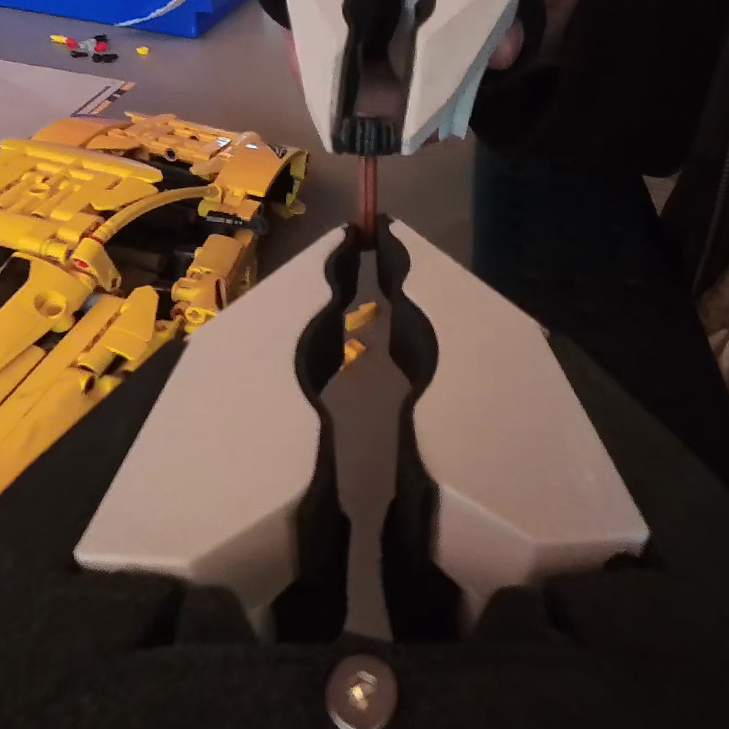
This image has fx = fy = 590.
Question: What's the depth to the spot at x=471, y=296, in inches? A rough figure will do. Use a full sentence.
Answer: From where the picture was taken, the spot at x=471, y=296 is about 4 inches away.

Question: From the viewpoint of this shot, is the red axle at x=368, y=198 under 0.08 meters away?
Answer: no

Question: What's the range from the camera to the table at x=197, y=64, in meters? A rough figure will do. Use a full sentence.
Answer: The table at x=197, y=64 has a depth from the camera of 0.46 meters.

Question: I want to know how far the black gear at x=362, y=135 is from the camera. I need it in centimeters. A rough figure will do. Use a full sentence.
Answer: From the lens, the black gear at x=362, y=135 is about 13 centimeters away.

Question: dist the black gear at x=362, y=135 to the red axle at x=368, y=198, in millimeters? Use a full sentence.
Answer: A straight line from the black gear at x=362, y=135 to the red axle at x=368, y=198 would be 15 millimeters long.

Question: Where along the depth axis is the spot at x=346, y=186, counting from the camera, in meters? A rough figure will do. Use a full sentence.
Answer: The distance between the lens and the spot at x=346, y=186 is 0.35 meters.

